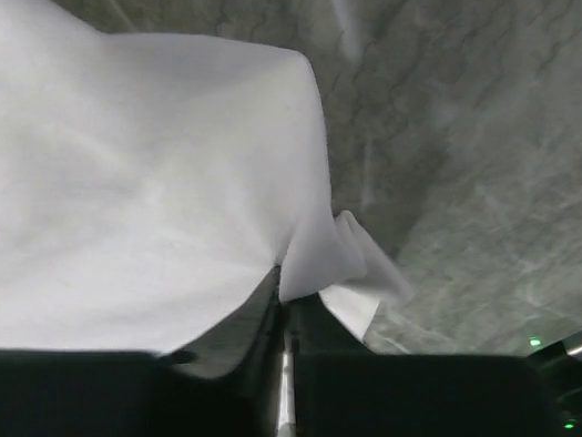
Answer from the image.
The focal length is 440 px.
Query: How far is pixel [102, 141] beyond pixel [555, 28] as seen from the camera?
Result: 2.7 cm
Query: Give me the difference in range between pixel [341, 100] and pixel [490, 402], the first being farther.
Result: 7.5 cm
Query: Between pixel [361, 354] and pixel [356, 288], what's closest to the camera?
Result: pixel [361, 354]
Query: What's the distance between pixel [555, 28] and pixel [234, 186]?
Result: 8.6 cm
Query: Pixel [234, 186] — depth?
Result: 12.4 cm
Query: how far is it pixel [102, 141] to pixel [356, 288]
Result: 8.9 cm
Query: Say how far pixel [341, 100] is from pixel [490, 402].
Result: 8.6 cm
